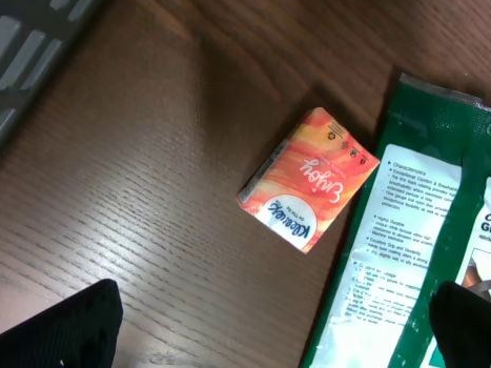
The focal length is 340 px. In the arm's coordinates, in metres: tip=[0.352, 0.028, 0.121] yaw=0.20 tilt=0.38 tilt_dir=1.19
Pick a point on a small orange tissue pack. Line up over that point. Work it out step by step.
Small orange tissue pack: pixel (297, 193)
Going straight down, the gripper lands at: (227, 201)
Offset right in the image ≈ 0.038 m
Offset up in the image ≈ 0.010 m
Image right, in the arm's axes = (cos(yaw), sin(yaw)) = (cos(0.20), sin(0.20)) = (0.980, 0.199)
Image up, in the arm's axes = (-sin(yaw), cos(yaw)) = (-0.199, 0.980)
Move = offset right × image right + offset up × image up = 0.038 × (0.980, 0.199) + 0.010 × (-0.199, 0.980) = (0.035, 0.017) m
New position = tip + move = (0.352, 0.028) + (0.035, 0.017) = (0.387, 0.045) m
Distance to move = √(0.035² + 0.017²) = 0.039 m
Already lined up (within 0.02 m)? 0.039 ≥ 0.02, so no
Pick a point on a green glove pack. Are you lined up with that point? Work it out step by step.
Green glove pack: pixel (467, 188)
Going straight down, the gripper lands at: (227, 201)
Offset right in the image ≈ 0.149 m
Offset up in the image ≈ 0.011 m
Image right, in the arm's axes = (cos(yaw), sin(yaw)) = (cos(0.20), sin(0.20)) = (0.980, 0.199)
Image up, in the arm's axes = (-sin(yaw), cos(yaw)) = (-0.199, 0.980)
Move = offset right × image right + offset up × image up = 0.149 × (0.980, 0.199) + 0.011 × (-0.199, 0.980) = (0.144, 0.040) m
New position = tip + move = (0.352, 0.028) + (0.144, 0.040) = (0.496, 0.068) m
Distance to move = √(0.144² + 0.040²) = 0.149 m
Lined up (within 0.02 m)? 0.149 ≥ 0.02, so no
